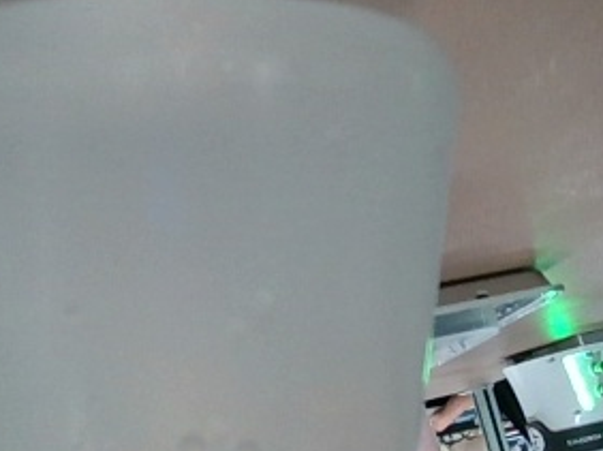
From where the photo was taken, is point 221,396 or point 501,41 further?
point 501,41

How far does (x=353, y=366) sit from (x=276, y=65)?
0.147 ft

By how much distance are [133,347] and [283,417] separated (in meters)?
0.023

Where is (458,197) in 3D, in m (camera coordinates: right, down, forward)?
(0.069, -0.012, 0.368)

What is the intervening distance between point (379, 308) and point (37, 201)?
5.3 centimetres

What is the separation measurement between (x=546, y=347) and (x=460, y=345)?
63.6cm

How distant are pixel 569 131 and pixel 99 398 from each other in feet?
0.825

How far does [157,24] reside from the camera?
12.6 centimetres

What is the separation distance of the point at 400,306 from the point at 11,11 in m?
0.075

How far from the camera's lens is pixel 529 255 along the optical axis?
0.529m

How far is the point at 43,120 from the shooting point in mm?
129

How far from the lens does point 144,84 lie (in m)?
0.127

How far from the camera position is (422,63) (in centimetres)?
22.6

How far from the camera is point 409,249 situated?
123 millimetres

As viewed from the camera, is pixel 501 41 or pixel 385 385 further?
pixel 501 41

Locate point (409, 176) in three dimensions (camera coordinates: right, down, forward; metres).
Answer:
(0.016, -0.007, 0.121)

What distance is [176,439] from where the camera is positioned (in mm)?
110

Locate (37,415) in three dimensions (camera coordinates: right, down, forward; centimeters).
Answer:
(-3.4, 2.5, 10.6)

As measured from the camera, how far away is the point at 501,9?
0.697 ft

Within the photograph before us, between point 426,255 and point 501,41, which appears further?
point 501,41

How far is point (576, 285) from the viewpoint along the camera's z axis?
70.0 cm
